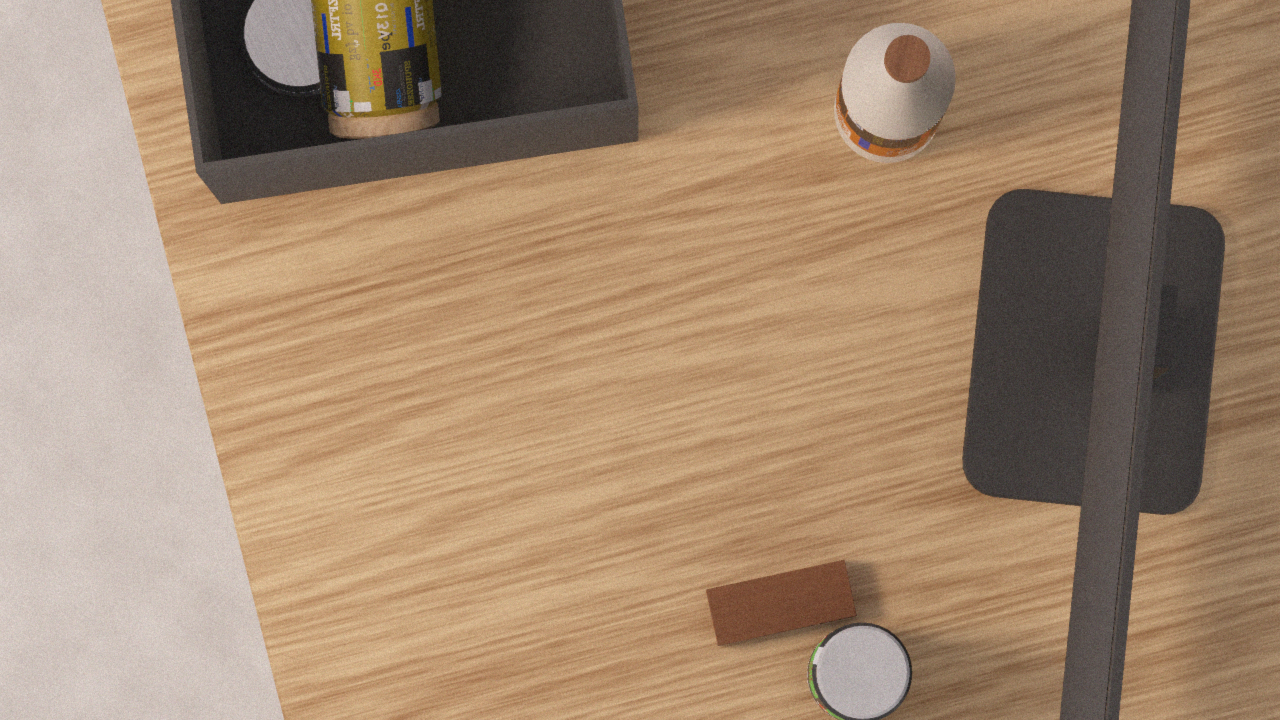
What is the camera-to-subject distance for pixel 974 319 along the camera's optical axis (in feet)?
12.717

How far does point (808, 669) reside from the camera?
12.555 ft

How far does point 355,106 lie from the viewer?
12.414 ft

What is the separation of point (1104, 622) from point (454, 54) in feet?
2.316

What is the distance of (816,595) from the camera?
3839mm

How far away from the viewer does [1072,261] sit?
3869mm

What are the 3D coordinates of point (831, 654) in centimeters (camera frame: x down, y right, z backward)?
(20.1, 13.1, -372.1)

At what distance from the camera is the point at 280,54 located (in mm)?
3851

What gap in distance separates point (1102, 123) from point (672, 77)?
1.010 ft

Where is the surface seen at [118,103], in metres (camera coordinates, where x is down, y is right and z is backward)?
(-0.221, -0.449, -4.697)

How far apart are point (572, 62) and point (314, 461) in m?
0.338

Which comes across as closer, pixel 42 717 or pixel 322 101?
pixel 322 101

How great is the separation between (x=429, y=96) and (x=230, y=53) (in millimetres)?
173

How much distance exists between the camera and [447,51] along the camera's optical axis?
388.6 cm

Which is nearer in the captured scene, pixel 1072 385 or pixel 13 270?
pixel 1072 385

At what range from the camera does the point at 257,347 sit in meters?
3.875

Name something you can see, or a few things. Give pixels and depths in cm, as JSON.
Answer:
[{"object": "block", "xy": [781, 602], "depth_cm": 383.9}, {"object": "bottle", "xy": [894, 92], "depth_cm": 365.0}]
